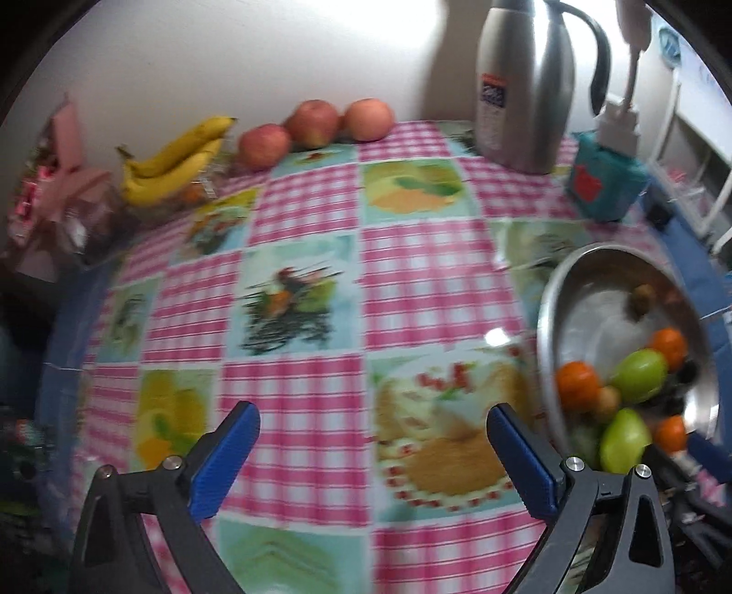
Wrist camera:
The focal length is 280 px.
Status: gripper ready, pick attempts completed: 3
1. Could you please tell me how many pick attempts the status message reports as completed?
3 pick attempts
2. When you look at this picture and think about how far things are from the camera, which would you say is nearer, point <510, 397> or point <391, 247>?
point <510, 397>
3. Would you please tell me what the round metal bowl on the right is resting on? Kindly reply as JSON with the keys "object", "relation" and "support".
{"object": "round metal bowl", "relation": "on", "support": "table covered with a patterned cloth"}
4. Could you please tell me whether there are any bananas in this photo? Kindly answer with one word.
Yes
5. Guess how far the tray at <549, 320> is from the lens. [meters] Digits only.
0.160
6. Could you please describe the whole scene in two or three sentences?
A table covered with a pink-and-white checked cloth with food pictures stands against a pale wall. Bananas, three reddish round fruits, a silver jug and a teal container are towards the back, while a metal bowl of green, orange and dark items sits on the right. Two dark gripper fingers with blue pads reach in from the bottom of the view.
